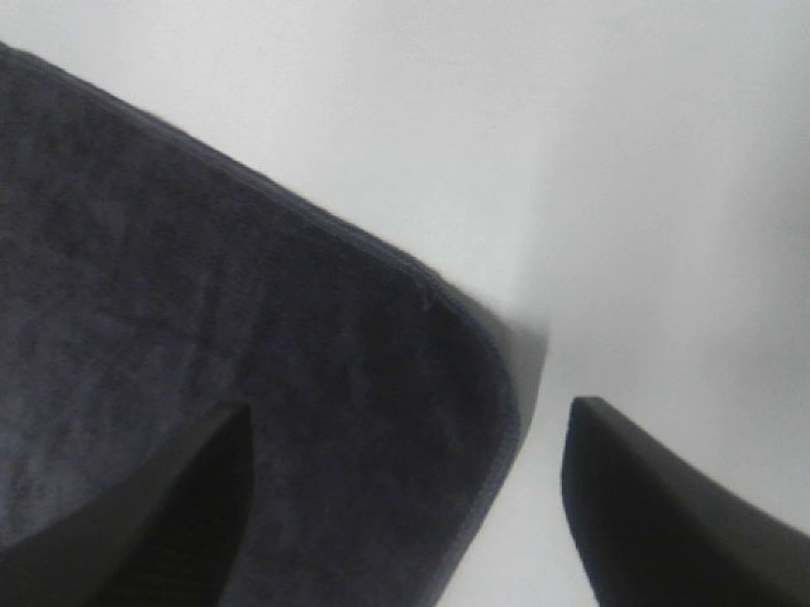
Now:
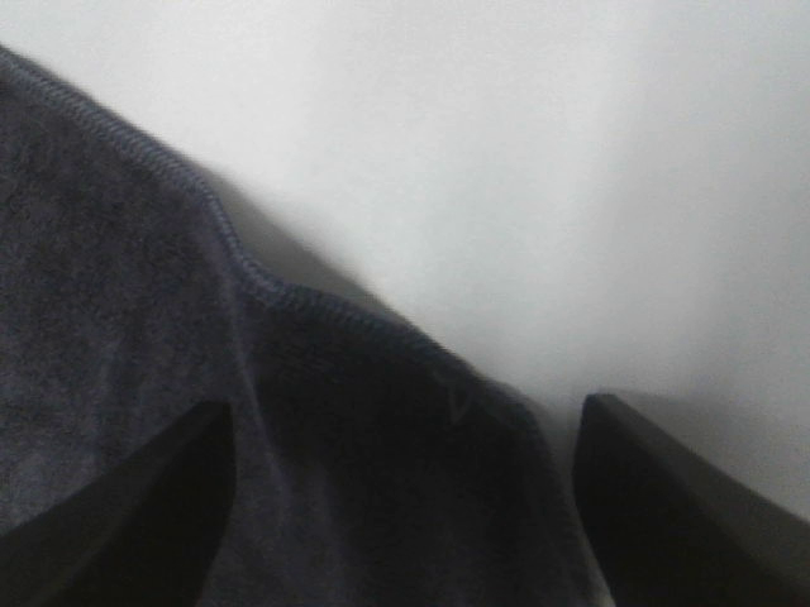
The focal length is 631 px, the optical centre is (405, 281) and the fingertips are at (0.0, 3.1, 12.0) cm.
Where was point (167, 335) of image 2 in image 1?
[236, 268]
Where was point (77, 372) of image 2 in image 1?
[183, 295]
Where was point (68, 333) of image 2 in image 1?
[176, 272]
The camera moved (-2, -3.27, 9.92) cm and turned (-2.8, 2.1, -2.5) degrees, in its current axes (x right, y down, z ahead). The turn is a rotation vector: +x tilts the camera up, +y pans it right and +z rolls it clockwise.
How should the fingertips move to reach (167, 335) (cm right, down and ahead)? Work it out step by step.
In image 1: (236, 268)
Lens distortion: small
Without the rotation = (236, 268) rotated by (2.8, -2.1, 2.5) degrees = (212, 229)
Disparity in y = 229 - 335 = -106 px
Pixels from centre = 229 - 281 = -52 px
Depth = (focal length × move down - pixels from centre × move ahead) / disparity = (631 × (-3.27) - (-52) × 9.92) / (-106) = (-2063.37 - (-515.84)) / (-106) = -1547.53 / (-106) = 14.6 cm
Right of the camera = (x - centre x) × depth / focal length = (167 - 405) × 14.6 / 631 = -5.5 cm
Down from the camera = (y - centre y) × depth / focal length = (335 - 281) × 14.6 / 631 = 1.2 cm
From the fingertips = (right, down, depth) - fingertips = (-5.5, 1.2, 14.6) - (0.0, 3.1, 12.0) = (-5.5, -1.9, 2.6) cm
Would the fingertips close on that exact spot? no
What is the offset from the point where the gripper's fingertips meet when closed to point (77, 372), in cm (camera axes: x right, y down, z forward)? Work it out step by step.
In image 1: (183, 295)
Lens distortion: small
Without the rotation = (183, 295) rotated by (2.8, -2.1, 2.5) degrees = (157, 254)
Disparity in y = 254 - 372 = -118 px
Pixels from centre = 254 - 281 = -27 px
Depth = (focal length × move down - pixels from centre × move ahead) / disparity = (631 × (-3.27) - (-27) × 9.92) / (-118) = (-2063.37 - (-267.84)) / (-118) = -1795.53 / (-118) = 15.2 cm
Right of the camera = (x - centre x) × depth / focal length = (77 - 405) × 15.2 / 631 = -7.9 cm
Down from the camera = (y - centre y) × depth / focal length = (372 - 281) × 15.2 / 631 = 2.2 cm
From the fingertips = (right, down, depth) - fingertips = (-7.9, 2.2, 15.2) - (0.0, 3.1, 12.0) = (-7.9, -0.9, 3.2) cm
Would the fingertips close on that exact spot? no
